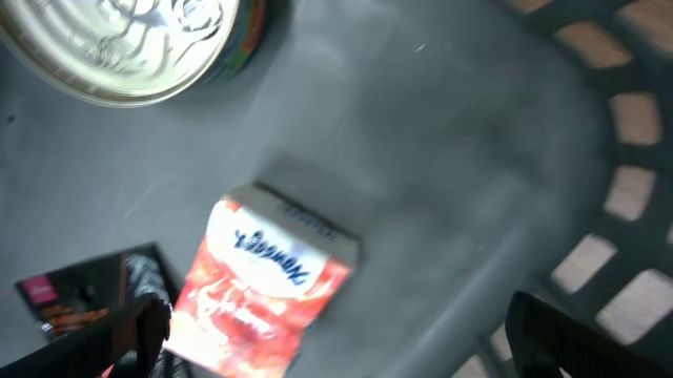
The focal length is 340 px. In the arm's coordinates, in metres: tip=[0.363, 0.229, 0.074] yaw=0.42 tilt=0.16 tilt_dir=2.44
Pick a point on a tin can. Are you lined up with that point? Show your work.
Tin can: at (122, 51)
Spot straight below the gripper: (341, 248)
Offset right in the image ≈ -0.081 m
Offset up in the image ≈ 0.071 m
Image right, in the arm's axes = (cos(yaw), sin(yaw)) = (cos(0.42), sin(0.42)) = (0.913, 0.408)
Image up, in the arm's axes = (-sin(yaw), cos(yaw)) = (-0.408, 0.913)
Move = offset right · image right + offset up · image up = -0.081 · (0.913, 0.408) + 0.071 · (-0.408, 0.913) = (-0.103, 0.032) m
Target = tip + move = (0.363, 0.229) + (-0.103, 0.032) = (0.260, 0.261) m
Distance to move = √((-0.103)² + 0.032²) = 0.108 m
Lined up (within 0.02 m)? 0.108 ≥ 0.02, so no
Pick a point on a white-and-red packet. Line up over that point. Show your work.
White-and-red packet: at (274, 263)
Spot straight below the gripper: (341, 248)
Offset right in the image ≈ -0.024 m
Offset up in the image ≈ -0.002 m
Image right, in the arm's axes = (cos(yaw), sin(yaw)) = (cos(0.42), sin(0.42)) = (0.913, 0.408)
Image up, in the arm's axes = (-sin(yaw), cos(yaw)) = (-0.408, 0.913)
Move = offset right · image right + offset up · image up = -0.024 · (0.913, 0.408) + (-0.002) · (-0.408, 0.913) = (-0.021, -0.012) m
Target = tip + move = (0.363, 0.229) + (-0.021, -0.012) = (0.342, 0.217) m
Distance to move = √((-0.021)² + (-0.012)²) = 0.024 m
Already lined up (within 0.02 m)? 0.024 ≥ 0.02, so no
